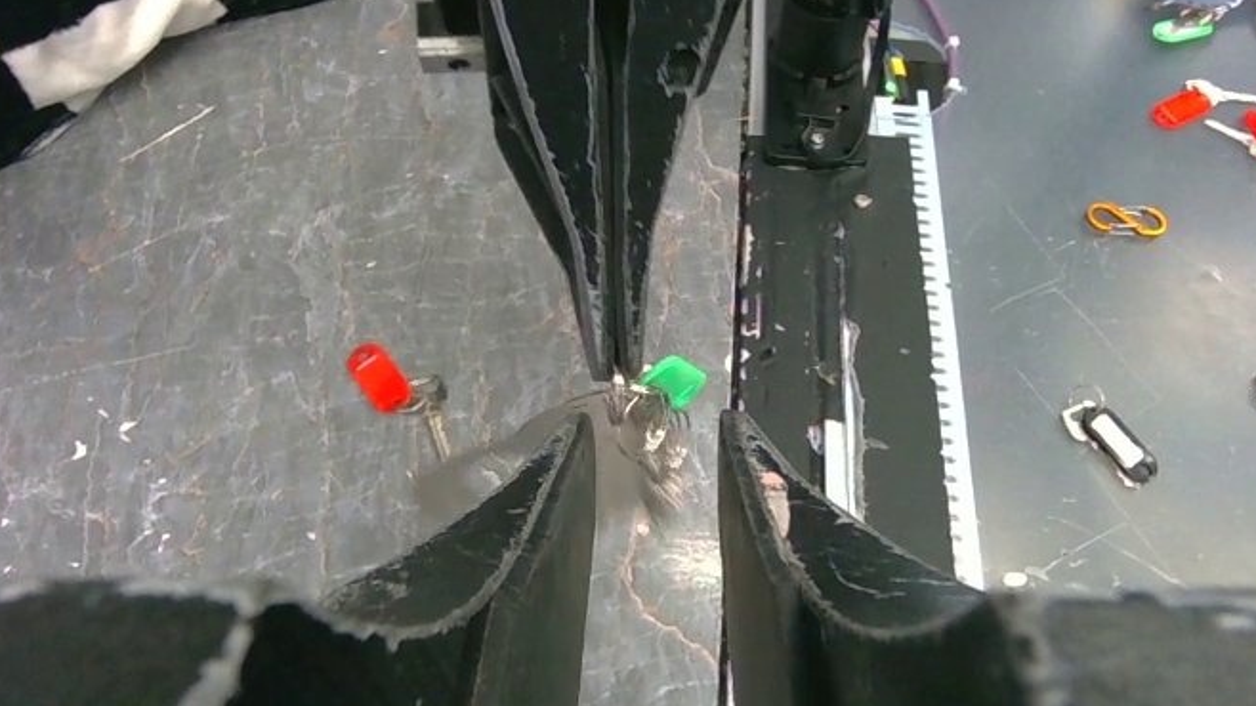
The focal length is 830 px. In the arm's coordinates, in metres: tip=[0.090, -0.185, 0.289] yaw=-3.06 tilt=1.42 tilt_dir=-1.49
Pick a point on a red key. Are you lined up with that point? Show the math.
Red key: pixel (384, 382)
Where the gripper would land if lowered straight down: (660, 672)
Gap right in the picture ≈ -0.153 m
Gap up in the picture ≈ 0.151 m
Picture right, in the arm's axes = (cos(yaw), sin(yaw)) = (cos(-3.06), sin(-3.06)) = (-0.997, -0.082)
Picture up, in the arm's axes = (-sin(yaw), cos(yaw)) = (0.082, -0.997)
Move = gap right × picture right + gap up × picture up = -0.153 × (-0.997, -0.082) + 0.151 × (0.082, -0.997) = (0.165, -0.138) m
Goal = tip + move = (0.090, -0.185) + (0.165, -0.138) = (0.255, -0.323) m
Distance to move = √(0.165² + (-0.138)²) = 0.215 m
Lined up (within 0.02 m)? 0.215 ≥ 0.02, so no
